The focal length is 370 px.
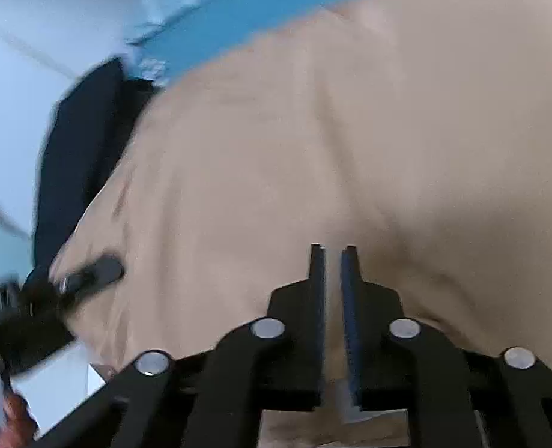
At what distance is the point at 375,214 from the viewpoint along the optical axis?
164mm

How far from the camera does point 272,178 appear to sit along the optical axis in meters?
0.21

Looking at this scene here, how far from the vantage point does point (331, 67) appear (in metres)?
0.20

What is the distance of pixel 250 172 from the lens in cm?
21.9

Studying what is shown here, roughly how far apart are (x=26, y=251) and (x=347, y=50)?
62.0 cm

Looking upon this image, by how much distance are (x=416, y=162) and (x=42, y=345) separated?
264 millimetres

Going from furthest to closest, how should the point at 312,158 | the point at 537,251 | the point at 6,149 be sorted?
the point at 6,149
the point at 312,158
the point at 537,251

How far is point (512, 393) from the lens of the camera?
2.24 inches

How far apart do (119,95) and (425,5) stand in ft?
1.09

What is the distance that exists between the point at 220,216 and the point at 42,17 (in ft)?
2.30

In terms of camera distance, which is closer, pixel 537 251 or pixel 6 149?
pixel 537 251

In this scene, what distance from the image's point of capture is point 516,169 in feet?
0.40

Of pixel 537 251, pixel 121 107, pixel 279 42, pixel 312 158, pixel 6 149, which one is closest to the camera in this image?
pixel 537 251

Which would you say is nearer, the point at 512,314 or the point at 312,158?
the point at 512,314

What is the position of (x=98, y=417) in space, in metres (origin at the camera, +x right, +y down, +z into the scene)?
(-0.036, 0.040, 0.061)

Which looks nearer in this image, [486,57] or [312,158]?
[486,57]

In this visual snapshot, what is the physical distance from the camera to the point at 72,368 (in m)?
0.59

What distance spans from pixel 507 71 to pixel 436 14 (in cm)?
5.8

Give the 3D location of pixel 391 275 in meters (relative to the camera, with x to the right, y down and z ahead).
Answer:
(0.049, 0.023, 0.152)

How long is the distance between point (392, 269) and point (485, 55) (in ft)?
0.35

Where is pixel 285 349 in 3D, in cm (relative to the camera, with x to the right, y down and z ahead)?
(0.2, 2.8, 7.9)

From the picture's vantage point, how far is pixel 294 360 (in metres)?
0.08

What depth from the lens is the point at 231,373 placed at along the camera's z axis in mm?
70
